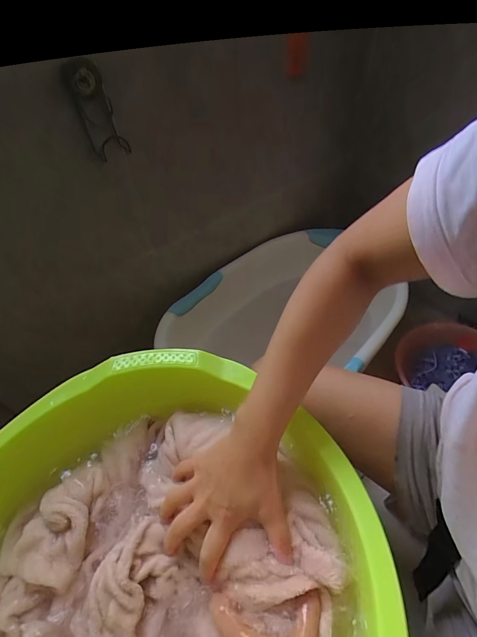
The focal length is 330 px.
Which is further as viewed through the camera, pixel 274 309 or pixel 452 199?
pixel 274 309

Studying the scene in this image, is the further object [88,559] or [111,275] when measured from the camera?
[111,275]

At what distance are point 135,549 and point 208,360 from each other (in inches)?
8.33

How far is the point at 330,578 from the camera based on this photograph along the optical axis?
294mm

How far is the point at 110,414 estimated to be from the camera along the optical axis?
1.429 ft

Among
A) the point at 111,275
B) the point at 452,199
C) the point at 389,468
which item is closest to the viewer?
the point at 452,199

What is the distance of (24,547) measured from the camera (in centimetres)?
35.6

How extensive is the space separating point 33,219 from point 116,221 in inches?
6.45

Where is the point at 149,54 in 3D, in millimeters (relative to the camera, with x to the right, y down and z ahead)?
(-123, -365, 464)

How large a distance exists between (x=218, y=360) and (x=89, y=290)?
567mm

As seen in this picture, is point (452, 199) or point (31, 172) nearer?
point (452, 199)

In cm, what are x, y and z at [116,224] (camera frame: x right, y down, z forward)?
(-28.1, -21.7, 76.9)

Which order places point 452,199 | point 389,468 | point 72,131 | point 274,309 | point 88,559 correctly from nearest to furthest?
1. point 452,199
2. point 88,559
3. point 389,468
4. point 72,131
5. point 274,309

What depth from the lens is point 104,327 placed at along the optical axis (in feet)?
3.041

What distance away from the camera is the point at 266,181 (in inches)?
41.56

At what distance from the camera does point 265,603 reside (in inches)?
11.67

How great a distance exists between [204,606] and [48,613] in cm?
15.3

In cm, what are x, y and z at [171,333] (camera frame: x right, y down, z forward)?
(-19.2, 4.2, 95.5)

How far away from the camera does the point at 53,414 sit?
404mm

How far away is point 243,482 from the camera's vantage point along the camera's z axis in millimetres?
320

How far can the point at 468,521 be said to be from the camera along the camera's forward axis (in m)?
0.275

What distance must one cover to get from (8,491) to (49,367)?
49.5 centimetres

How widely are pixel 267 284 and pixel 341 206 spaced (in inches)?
22.52
